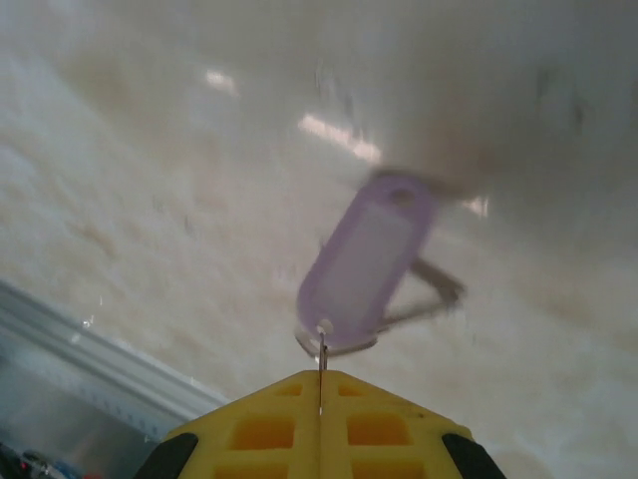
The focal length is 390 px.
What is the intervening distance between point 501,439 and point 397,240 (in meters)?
0.109

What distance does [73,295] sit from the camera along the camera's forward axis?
22.0 cm

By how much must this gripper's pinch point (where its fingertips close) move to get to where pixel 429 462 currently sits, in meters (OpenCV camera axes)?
(0.015, -0.004, -0.037)

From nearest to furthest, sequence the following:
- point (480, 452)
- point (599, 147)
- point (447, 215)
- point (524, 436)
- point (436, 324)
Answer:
point (480, 452)
point (599, 147)
point (447, 215)
point (436, 324)
point (524, 436)

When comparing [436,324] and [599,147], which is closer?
[599,147]

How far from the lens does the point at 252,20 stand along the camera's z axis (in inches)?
3.78

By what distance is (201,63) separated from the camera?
10.8 centimetres

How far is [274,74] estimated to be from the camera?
0.336 feet

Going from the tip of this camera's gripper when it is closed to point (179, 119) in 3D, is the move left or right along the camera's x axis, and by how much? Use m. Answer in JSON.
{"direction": "left", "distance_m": 0.044}

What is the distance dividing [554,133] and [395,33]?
4.3cm

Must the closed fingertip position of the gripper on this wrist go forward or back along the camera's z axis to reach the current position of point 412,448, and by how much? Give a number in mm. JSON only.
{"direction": "back", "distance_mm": 34}

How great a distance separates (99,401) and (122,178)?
0.257 meters

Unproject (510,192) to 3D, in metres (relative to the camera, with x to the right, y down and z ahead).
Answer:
(0.049, -0.013, 0.099)

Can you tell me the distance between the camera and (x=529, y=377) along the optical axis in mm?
136

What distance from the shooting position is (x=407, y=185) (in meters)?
0.108

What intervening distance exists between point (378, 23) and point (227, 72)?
4.3 centimetres

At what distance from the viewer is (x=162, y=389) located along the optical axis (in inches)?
10.12

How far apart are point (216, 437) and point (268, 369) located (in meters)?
0.135

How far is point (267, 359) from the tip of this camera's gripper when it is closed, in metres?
0.100

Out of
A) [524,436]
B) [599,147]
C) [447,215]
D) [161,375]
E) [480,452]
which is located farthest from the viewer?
[161,375]

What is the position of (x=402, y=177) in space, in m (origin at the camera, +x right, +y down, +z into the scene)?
(0.023, -0.018, 0.108)

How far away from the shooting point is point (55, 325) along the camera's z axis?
0.843ft

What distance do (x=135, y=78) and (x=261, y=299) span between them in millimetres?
91

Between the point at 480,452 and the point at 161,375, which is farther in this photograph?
the point at 161,375

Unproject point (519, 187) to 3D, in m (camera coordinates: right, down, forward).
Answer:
(0.050, -0.014, 0.098)

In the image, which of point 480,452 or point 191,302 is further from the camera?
point 191,302

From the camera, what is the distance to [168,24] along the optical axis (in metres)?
0.104
